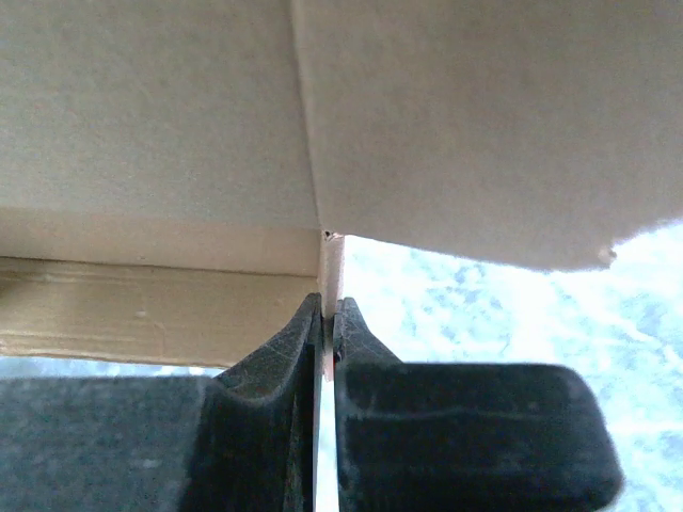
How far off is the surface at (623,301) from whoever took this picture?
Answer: 23.1 cm
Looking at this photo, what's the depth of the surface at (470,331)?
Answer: 23.2 cm
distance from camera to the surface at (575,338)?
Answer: 23.0 cm
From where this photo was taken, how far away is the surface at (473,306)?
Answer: 23.4 cm
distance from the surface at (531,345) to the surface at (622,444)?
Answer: 7.0 cm
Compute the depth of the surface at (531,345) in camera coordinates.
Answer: 23.0 cm
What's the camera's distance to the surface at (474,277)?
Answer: 23.5 cm
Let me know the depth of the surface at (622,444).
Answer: 22.3 cm
